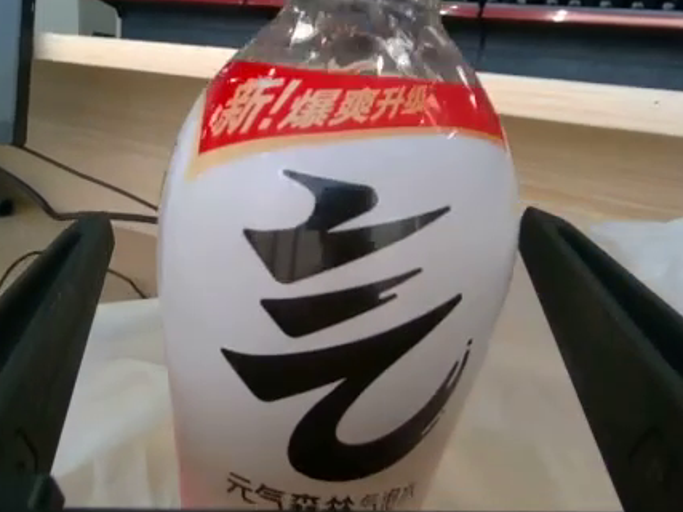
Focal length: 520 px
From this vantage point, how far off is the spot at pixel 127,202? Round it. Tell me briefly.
19 inches from the camera.
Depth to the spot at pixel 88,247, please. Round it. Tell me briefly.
4 inches, roughly.
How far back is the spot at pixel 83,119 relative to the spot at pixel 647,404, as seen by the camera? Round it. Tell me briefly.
Around 14 inches, I think.
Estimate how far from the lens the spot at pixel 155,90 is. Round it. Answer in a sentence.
Its depth is about 16 inches.
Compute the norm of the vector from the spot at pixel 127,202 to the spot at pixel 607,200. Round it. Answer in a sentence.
I get 15 inches.
